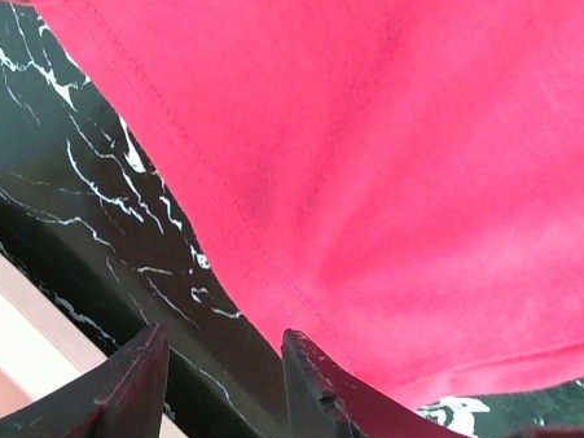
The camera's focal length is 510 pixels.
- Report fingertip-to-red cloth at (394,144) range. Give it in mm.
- 72 mm
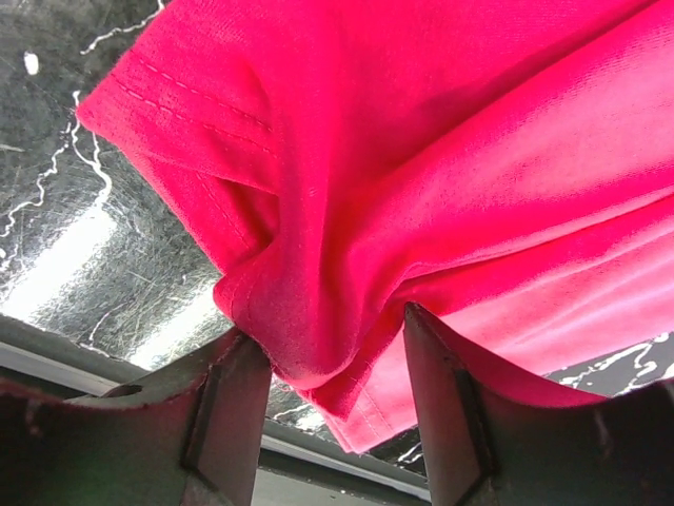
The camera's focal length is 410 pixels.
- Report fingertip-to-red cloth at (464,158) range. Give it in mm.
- 71 mm
